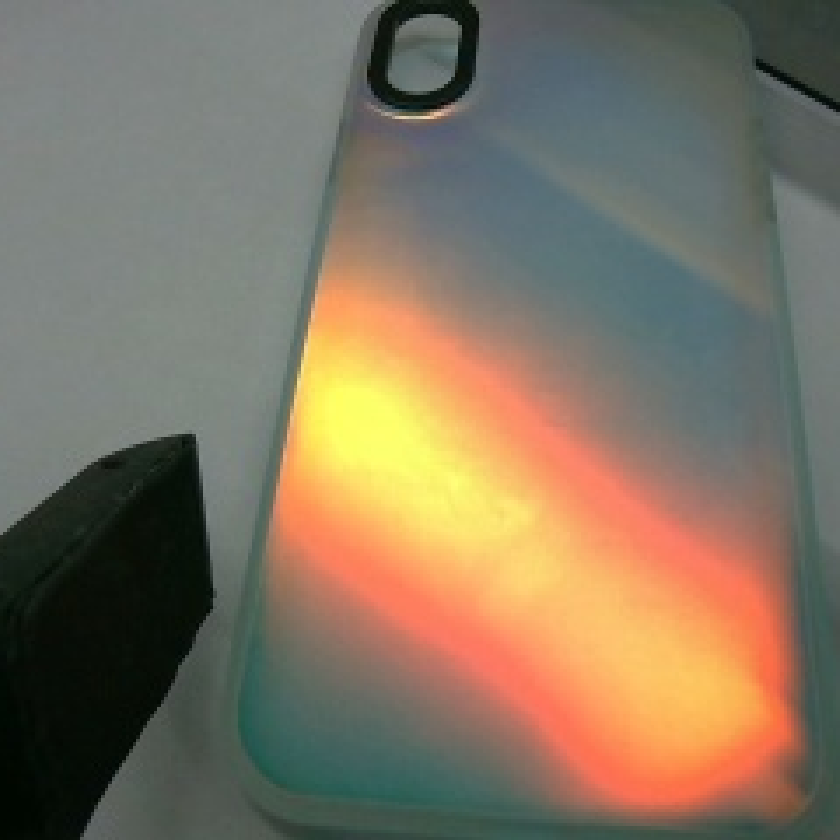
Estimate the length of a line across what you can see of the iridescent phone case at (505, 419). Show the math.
Real size ≈ 7.8 cm
Edges: (285, 419), (796, 419)
Size in the image = 796 − 285 = 511 px
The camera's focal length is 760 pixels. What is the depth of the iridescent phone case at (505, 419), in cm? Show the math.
Distance from the camera = focal length × real size ÷ size in the image = 760 × 7.8 ÷ 511 = 11.6 cm
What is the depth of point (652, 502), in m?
0.109
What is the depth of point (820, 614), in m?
0.104
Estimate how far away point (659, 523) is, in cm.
10.8
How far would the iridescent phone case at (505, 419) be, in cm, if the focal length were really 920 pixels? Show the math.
Distance from the camera = focal length × real size ÷ size in the image = 920 × 7.8 ÷ 511 = 14.0 cm
